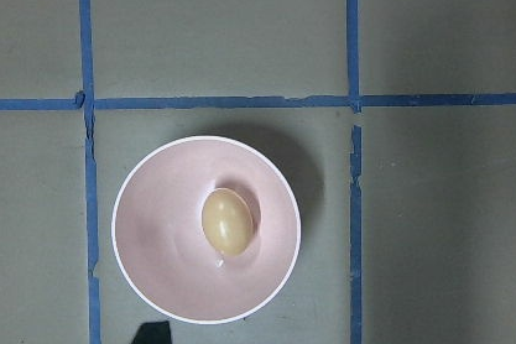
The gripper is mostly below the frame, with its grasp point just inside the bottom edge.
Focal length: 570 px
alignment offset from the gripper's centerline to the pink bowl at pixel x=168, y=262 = 4.9 in left / 3.7 in down
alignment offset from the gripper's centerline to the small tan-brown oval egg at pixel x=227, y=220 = 2.9 in left / 2.2 in down
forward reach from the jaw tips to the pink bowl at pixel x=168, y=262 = 12.6 in
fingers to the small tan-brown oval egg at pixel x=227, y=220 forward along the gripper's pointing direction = 12.5 in
